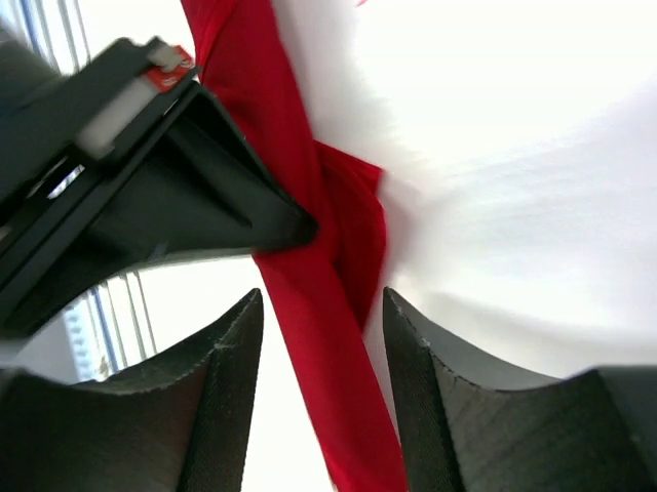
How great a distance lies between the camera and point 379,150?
181 mm

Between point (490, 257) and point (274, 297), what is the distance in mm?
97

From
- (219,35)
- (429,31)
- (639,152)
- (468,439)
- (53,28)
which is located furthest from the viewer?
(53,28)

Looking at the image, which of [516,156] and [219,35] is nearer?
[516,156]

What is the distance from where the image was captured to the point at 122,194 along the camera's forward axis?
0.427ft

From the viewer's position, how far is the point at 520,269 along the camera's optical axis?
0.523ft

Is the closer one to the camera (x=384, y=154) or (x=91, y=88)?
(x=91, y=88)

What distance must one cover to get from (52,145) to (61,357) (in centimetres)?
36.1

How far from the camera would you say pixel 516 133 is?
0.496ft

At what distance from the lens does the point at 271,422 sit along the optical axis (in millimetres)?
252

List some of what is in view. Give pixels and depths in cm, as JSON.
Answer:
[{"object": "napkin", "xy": [308, 338], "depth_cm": 18.2}]

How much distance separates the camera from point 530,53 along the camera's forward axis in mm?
144

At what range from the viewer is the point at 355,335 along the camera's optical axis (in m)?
0.186

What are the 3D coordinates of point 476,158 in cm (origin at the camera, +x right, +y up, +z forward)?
(6.0, 3.6, 16.0)

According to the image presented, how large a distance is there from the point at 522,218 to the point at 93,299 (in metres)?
0.326

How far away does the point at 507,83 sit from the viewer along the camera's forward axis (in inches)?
5.89

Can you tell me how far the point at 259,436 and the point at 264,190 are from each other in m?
0.171

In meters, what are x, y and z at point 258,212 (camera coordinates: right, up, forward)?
(-0.029, 0.015, 0.172)
